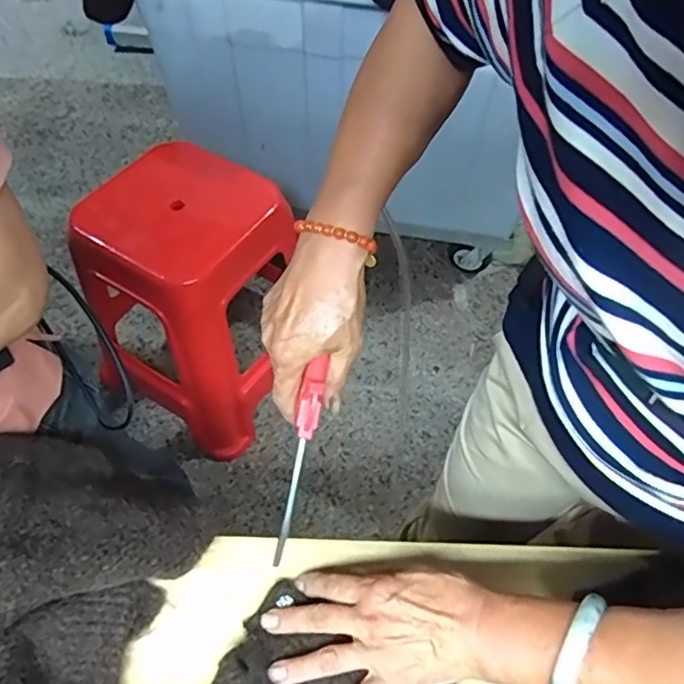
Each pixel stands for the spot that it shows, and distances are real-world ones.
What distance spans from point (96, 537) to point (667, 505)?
15.39 inches

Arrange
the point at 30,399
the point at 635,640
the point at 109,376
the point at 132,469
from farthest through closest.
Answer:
1. the point at 109,376
2. the point at 132,469
3. the point at 30,399
4. the point at 635,640

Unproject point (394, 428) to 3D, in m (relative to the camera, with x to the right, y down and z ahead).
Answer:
(0.124, 0.201, 1.345)

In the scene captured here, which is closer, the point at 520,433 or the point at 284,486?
the point at 520,433

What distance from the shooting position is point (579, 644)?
1.106 feet

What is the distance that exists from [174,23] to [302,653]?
107.8 cm

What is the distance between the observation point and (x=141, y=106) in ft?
6.467

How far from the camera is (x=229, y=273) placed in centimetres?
99.9

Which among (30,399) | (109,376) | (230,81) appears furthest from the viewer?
(109,376)

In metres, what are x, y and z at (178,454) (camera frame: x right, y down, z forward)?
(-0.362, 0.249, 1.273)

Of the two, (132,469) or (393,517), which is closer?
(132,469)

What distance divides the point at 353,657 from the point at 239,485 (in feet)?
2.869

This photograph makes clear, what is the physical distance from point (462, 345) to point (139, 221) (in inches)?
33.39

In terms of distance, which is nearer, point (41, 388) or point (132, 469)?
point (41, 388)

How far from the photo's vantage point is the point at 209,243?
99.8 cm

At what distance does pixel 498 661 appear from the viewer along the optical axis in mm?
370

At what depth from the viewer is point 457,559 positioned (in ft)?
1.626

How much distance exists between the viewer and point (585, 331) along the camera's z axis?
0.386 m

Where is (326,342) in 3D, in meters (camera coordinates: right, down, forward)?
(-0.011, 0.000, 0.413)

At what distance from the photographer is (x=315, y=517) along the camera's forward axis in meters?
1.218

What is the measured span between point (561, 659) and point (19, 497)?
385 mm

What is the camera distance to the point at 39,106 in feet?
6.587

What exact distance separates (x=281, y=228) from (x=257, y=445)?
1.660ft
